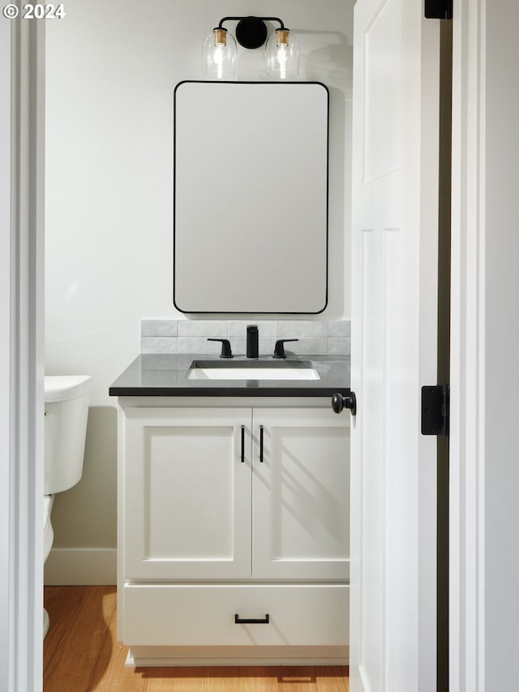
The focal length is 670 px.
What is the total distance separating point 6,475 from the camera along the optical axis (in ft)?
2.68

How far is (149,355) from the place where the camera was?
2635 mm

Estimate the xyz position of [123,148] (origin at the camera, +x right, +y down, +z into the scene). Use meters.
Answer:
(-0.53, -0.76, 2.61)

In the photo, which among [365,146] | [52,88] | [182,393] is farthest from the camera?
[52,88]

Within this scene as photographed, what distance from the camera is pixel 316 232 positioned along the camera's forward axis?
8.64 ft

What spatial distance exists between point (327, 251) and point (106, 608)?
1.60m

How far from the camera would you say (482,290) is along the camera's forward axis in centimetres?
100

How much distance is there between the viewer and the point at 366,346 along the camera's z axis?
1.55 m

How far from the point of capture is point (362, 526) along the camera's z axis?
1.61 meters

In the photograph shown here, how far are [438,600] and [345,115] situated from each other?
76.9 inches

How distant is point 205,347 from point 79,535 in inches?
36.1

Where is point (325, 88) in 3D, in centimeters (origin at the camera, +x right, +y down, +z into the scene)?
(25, -99, 258)

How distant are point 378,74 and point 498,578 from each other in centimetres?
103

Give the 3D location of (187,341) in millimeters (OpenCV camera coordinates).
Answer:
(-285, -19, 2672)

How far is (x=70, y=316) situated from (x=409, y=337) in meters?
1.79

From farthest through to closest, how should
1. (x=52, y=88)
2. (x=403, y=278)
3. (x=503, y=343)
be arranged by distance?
(x=52, y=88), (x=403, y=278), (x=503, y=343)

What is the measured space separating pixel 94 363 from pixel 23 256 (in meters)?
1.90

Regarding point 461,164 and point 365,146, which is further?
point 365,146

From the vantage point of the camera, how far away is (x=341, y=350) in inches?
106

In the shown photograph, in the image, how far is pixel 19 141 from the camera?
826 millimetres

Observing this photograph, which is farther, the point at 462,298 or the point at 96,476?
the point at 96,476

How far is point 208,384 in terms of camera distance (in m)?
2.02
